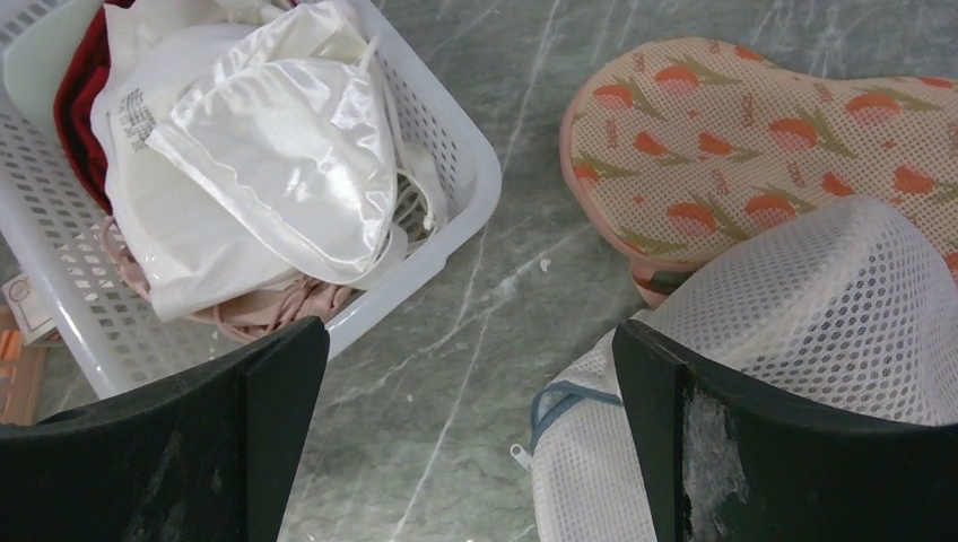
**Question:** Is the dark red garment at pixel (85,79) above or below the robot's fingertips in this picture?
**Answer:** In the picture, the dark red garment at pixel (85,79) is above the robot's fingertips.

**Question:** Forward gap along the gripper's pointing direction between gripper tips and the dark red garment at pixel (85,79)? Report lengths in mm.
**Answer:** Something like 265 mm.

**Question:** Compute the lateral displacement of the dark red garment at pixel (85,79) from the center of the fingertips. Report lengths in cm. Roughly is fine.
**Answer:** It's 30 cm left.

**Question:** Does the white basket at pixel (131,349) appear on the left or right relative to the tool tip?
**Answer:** I'm going with left.

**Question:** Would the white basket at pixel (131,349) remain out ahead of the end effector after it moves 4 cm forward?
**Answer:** Yes

